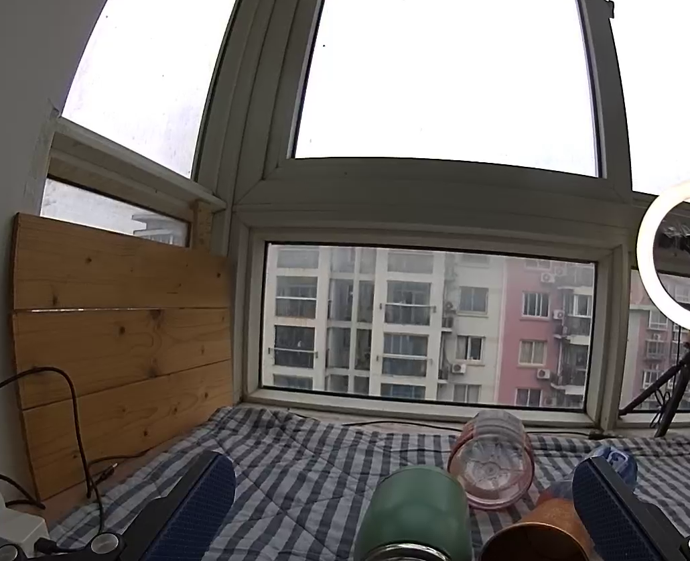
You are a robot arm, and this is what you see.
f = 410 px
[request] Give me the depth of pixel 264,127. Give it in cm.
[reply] About 75.2 cm.
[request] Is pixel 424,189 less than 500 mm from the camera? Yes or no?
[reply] no
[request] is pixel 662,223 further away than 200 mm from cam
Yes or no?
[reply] yes
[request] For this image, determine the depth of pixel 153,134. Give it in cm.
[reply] Roughly 58.4 cm.
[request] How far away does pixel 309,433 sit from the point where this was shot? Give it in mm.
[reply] It's 529 mm away.
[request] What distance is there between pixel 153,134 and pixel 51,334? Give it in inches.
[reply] Close to 14.8 in.
